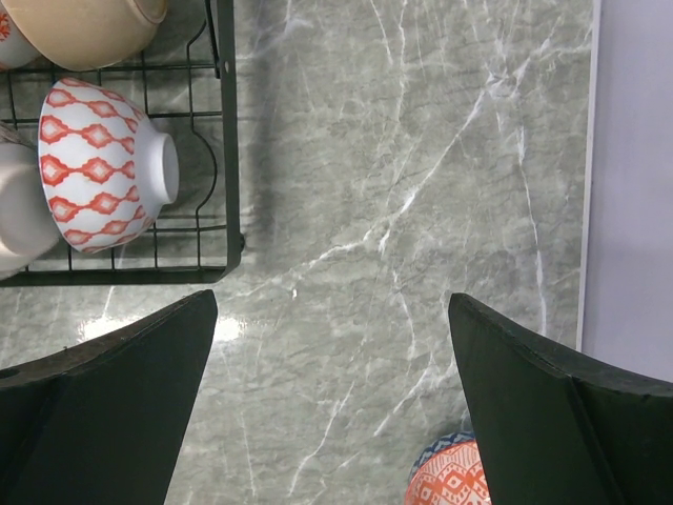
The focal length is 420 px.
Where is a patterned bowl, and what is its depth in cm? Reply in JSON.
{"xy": [108, 167], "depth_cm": 24.6}
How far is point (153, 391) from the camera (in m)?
0.10
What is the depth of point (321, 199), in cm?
36.0
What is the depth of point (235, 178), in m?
0.33
